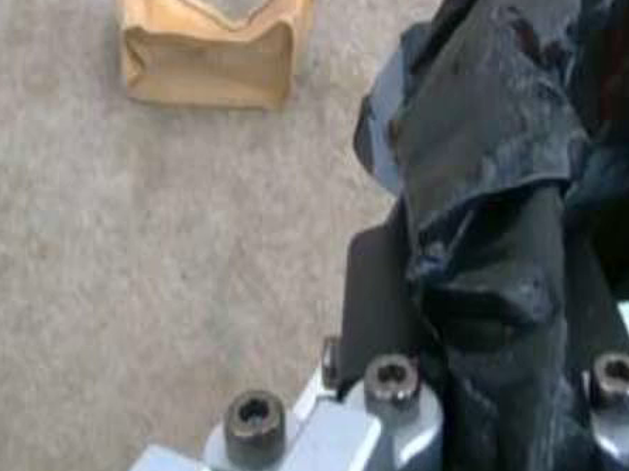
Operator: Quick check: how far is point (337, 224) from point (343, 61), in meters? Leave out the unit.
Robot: 0.147
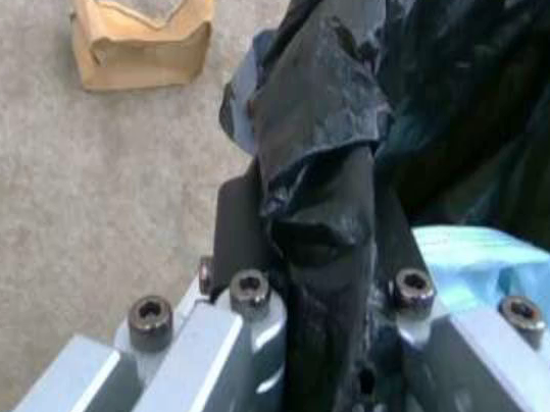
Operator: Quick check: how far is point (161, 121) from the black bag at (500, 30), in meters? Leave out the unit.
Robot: 0.430
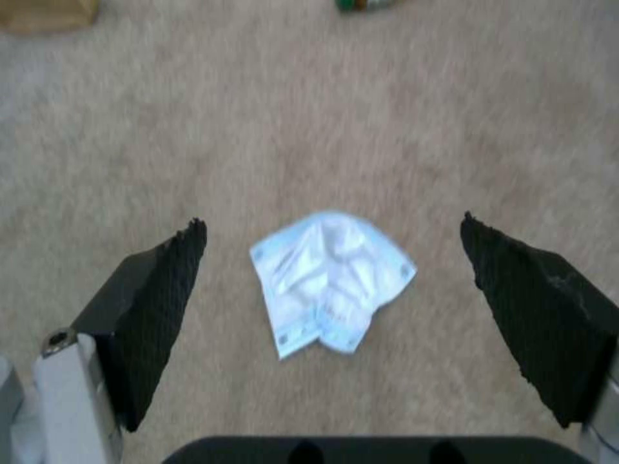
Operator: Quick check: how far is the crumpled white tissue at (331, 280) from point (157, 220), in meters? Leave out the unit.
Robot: 0.187
